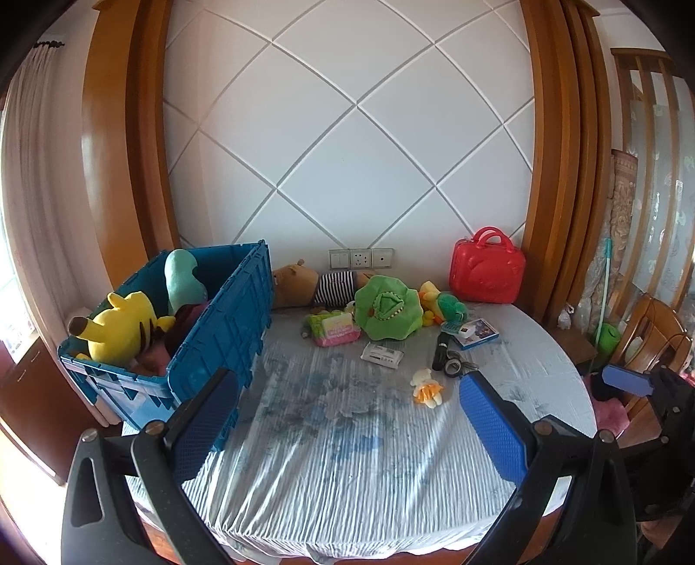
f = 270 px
Does the spot at pixel (244, 186) sit beyond the 50 centimetres mark from the camera?
Answer: yes
Which is farther away in this picture, the spot at pixel (460, 341) or the spot at pixel (165, 364)?
Answer: the spot at pixel (460, 341)
The spot at pixel (289, 92) or the spot at pixel (452, 421), which one's closer?
Answer: the spot at pixel (452, 421)
what is distance between the spot at pixel (460, 341) and the spot at pixel (507, 364)
Round it.
Answer: ~17 centimetres
Depth check: is the spot at pixel (474, 147) in front of the spot at pixel (507, 364) from the camera's point of view?
Answer: no
